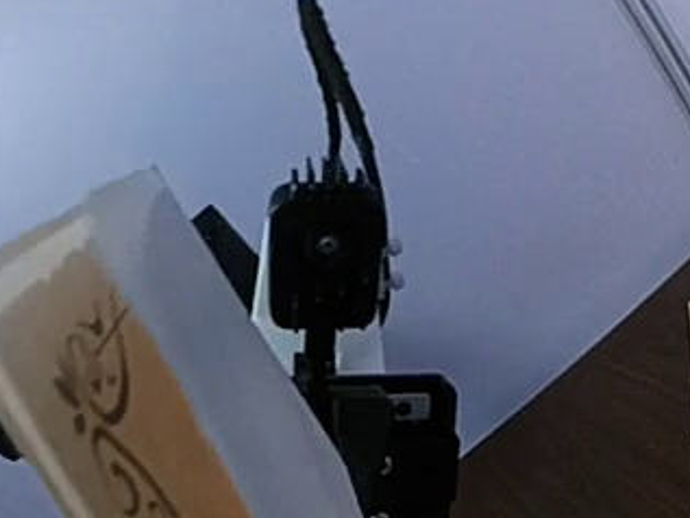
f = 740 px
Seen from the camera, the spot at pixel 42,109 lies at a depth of 724 mm.
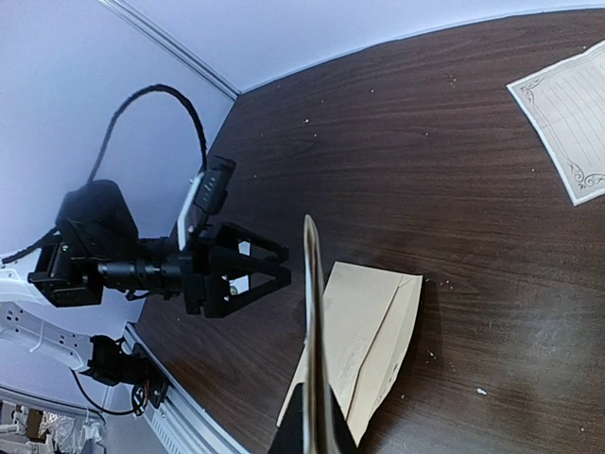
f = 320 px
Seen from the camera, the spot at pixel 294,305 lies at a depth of 407 mm.
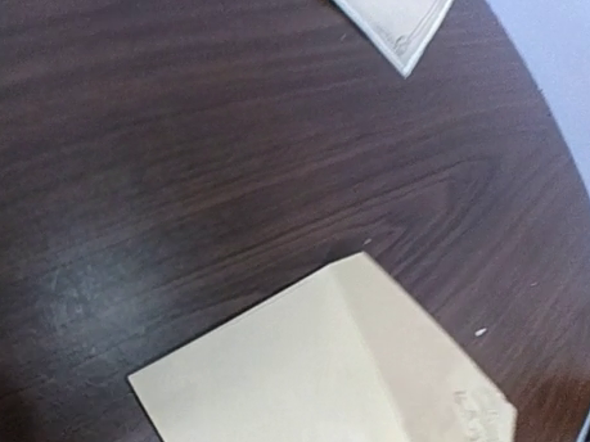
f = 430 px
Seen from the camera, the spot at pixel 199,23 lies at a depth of 223 mm.
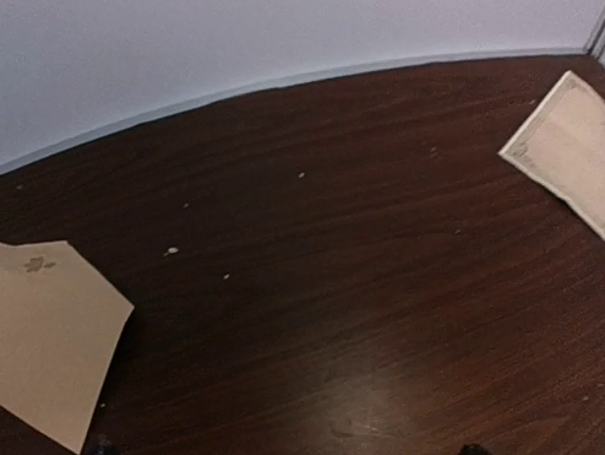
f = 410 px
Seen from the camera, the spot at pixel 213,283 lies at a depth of 327 mm.
